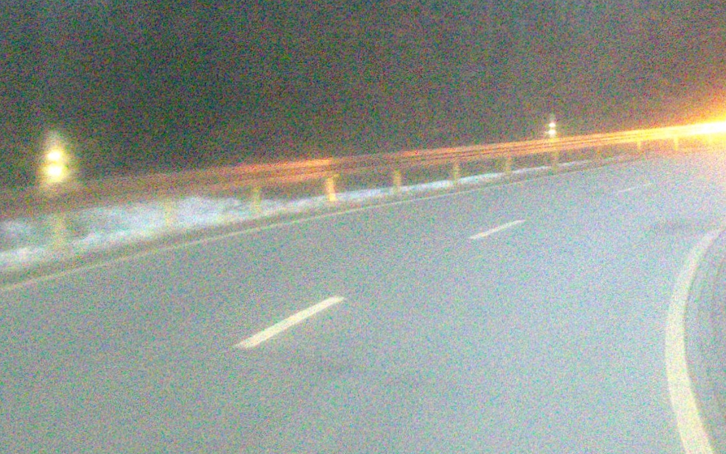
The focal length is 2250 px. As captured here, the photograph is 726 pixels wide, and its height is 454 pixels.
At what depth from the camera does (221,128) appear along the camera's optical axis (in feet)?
156

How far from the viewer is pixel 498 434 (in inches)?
432

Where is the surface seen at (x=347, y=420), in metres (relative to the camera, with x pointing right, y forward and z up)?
(-0.08, 11.52, -0.98)

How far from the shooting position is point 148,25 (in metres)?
43.1

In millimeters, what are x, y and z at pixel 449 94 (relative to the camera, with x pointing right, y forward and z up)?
(2498, 65425, 3844)

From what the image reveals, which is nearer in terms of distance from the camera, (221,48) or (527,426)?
(527,426)

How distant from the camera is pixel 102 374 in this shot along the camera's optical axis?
1349 cm

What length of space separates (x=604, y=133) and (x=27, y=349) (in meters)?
36.7

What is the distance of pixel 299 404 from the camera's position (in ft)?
39.7

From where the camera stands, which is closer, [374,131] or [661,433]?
[661,433]

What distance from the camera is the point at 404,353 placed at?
14.7m

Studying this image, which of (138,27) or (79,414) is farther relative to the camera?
(138,27)

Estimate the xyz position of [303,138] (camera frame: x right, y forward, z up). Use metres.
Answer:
(-1.35, 51.06, 1.99)

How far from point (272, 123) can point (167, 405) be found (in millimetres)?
33299

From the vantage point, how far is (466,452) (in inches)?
416

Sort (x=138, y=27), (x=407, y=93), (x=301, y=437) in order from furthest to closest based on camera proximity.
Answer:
(x=407, y=93) → (x=138, y=27) → (x=301, y=437)

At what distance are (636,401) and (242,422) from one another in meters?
2.25

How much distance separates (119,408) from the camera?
11693 millimetres

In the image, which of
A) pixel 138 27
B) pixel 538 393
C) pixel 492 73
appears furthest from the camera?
pixel 492 73

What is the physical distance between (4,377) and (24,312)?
13.0 ft

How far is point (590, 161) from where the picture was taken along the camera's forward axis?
50.4 metres

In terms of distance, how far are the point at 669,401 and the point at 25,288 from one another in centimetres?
834

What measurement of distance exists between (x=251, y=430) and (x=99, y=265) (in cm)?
1111
